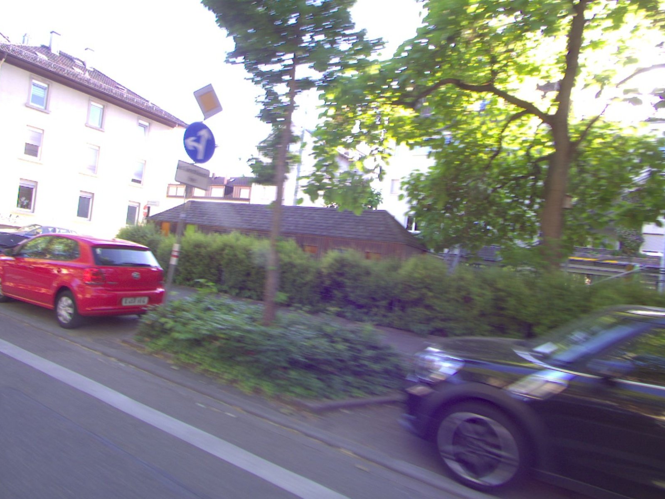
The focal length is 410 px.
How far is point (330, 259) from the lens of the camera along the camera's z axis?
1003 cm

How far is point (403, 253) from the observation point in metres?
10.5

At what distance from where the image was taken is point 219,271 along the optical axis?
1156 cm

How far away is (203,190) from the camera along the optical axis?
6.11 m

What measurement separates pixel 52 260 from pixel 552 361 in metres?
7.30

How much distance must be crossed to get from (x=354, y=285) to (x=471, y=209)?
494cm

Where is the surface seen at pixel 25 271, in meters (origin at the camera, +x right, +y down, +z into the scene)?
(-5.28, 0.37, 6.78)

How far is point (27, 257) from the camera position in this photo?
690 centimetres

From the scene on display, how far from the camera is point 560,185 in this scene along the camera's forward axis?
355 inches

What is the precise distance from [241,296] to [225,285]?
2.55ft

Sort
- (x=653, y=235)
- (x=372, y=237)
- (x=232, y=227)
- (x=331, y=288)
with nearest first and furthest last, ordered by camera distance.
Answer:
(x=331, y=288) → (x=372, y=237) → (x=232, y=227) → (x=653, y=235)

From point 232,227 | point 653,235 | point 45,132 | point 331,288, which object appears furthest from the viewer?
point 653,235

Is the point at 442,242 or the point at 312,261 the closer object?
the point at 312,261

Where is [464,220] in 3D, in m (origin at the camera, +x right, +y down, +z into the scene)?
(3.87, -0.82, 12.36)

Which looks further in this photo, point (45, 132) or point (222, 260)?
point (45, 132)

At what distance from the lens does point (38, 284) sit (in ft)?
21.6

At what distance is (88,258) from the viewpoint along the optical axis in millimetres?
6270

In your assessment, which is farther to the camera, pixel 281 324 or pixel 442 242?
pixel 442 242

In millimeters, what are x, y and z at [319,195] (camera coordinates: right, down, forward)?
(-280, -1104, 8704)

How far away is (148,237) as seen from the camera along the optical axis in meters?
12.8

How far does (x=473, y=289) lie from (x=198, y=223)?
975 centimetres

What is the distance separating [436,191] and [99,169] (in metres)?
24.0

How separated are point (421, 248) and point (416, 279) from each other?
9.52 ft
